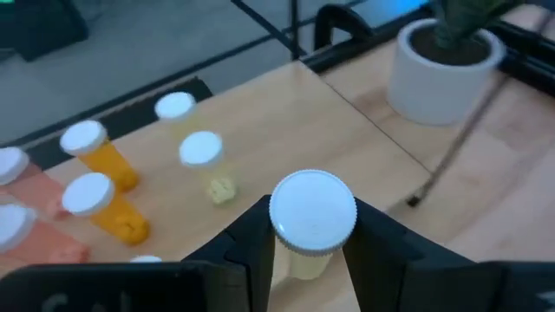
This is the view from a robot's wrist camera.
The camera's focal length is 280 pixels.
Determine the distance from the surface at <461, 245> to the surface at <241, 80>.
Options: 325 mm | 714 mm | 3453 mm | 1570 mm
1570 mm
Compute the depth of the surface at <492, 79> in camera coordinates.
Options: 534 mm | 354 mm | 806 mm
354 mm
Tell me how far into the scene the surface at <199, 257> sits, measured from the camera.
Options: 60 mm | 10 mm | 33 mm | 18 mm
60 mm
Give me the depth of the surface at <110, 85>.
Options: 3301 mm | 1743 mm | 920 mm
1743 mm
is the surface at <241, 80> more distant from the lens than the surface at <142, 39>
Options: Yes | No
No
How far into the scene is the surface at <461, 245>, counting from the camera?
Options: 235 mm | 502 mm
235 mm
